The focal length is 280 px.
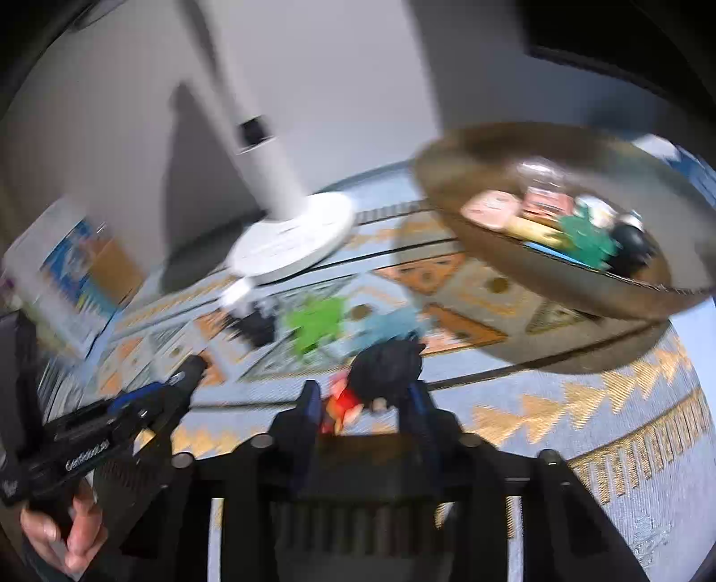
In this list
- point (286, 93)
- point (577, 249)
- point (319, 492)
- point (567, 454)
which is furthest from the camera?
point (286, 93)

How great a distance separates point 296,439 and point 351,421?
0.208 feet

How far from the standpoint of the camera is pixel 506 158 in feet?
0.72

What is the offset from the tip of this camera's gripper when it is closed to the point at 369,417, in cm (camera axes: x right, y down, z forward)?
(0.4, 1.7, 1.3)

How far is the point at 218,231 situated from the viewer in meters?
0.39

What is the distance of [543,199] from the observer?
0.18 meters

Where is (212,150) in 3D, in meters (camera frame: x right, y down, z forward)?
(-0.208, -0.234, 0.293)

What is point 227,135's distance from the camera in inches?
11.06

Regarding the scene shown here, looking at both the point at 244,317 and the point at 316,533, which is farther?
the point at 244,317

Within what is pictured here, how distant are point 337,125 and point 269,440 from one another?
1.132 feet

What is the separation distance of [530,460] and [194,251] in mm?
499

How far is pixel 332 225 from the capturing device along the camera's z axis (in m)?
0.26

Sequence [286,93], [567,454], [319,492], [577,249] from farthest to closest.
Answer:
[286,93] > [577,249] > [319,492] > [567,454]

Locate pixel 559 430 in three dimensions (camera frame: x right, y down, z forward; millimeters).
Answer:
(98, 56, 101)

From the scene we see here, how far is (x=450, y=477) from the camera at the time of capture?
6.6 cm

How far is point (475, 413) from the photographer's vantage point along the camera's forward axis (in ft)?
0.41

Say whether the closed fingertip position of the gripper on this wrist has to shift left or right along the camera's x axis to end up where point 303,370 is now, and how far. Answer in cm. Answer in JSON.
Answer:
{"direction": "left", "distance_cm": 3.8}

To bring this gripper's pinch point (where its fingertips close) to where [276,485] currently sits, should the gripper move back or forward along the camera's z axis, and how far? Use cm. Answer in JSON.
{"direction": "back", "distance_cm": 6.4}

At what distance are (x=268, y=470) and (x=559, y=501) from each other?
85 mm

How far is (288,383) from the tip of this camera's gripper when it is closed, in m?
0.07

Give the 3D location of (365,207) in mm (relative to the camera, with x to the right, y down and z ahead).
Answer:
(5, -124, 297)

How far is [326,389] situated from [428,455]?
0.09 metres

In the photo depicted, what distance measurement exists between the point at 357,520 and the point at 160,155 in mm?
490

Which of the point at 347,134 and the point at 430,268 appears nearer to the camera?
the point at 430,268

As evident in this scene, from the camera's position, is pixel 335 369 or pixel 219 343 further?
pixel 219 343

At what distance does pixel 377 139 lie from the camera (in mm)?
297

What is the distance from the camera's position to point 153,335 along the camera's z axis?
10.97 inches
